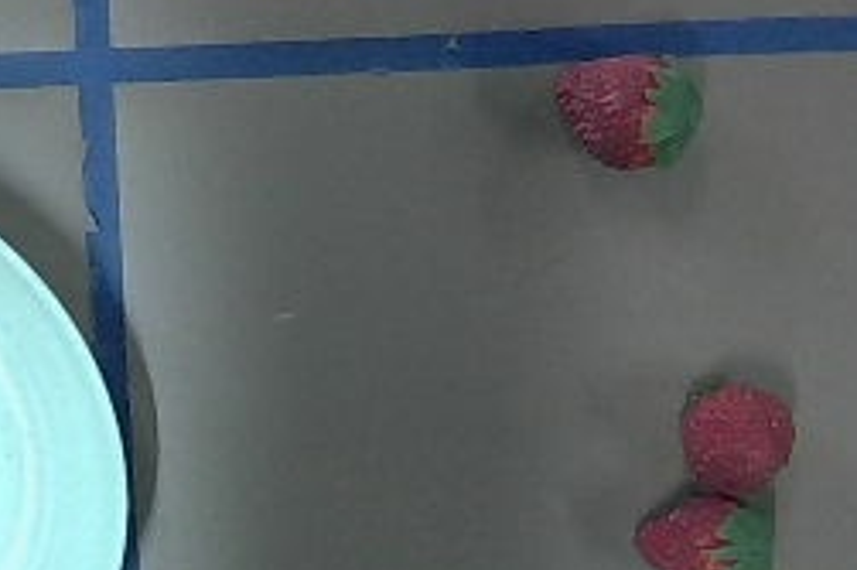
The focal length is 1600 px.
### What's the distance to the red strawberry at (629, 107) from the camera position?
around 0.419 m

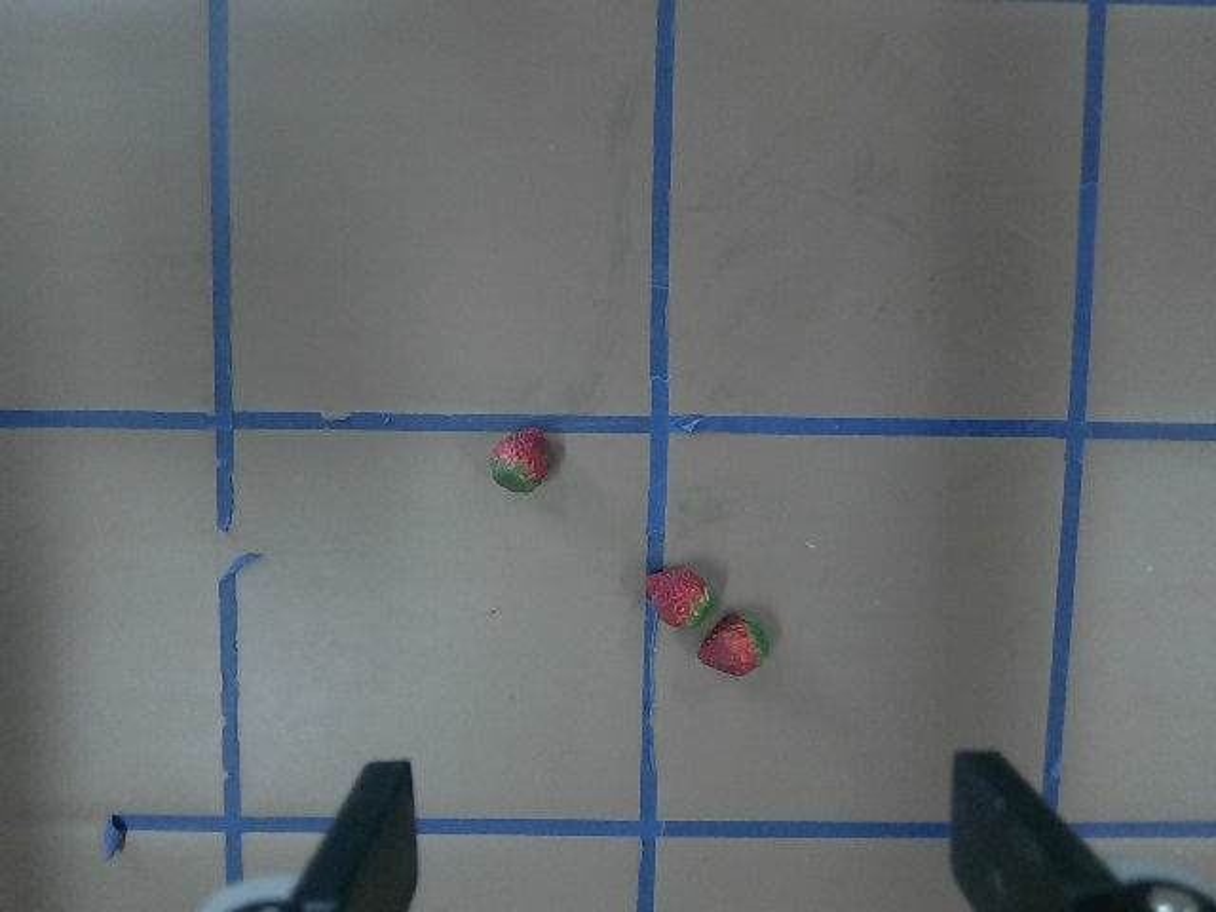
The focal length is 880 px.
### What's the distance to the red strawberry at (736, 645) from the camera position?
around 0.479 m

